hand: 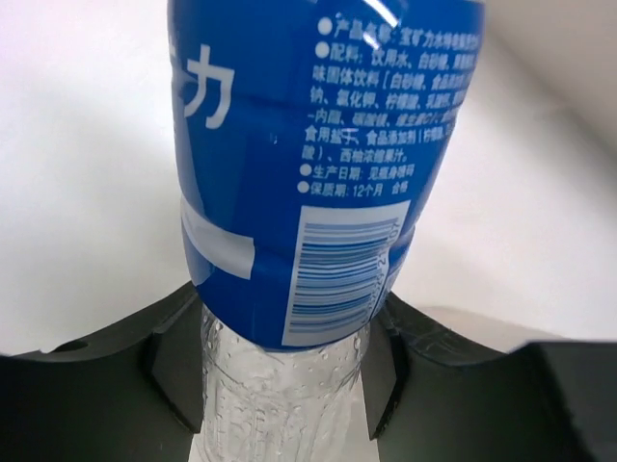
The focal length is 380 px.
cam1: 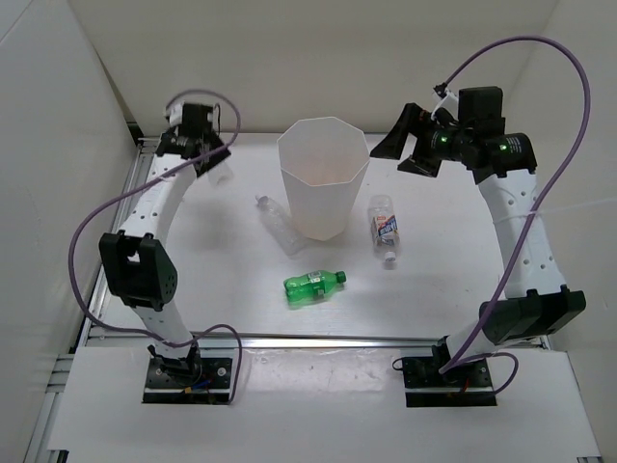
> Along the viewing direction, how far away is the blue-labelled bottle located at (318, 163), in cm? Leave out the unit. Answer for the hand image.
7.2
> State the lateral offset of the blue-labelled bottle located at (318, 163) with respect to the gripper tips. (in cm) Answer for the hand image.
0.9 to the right
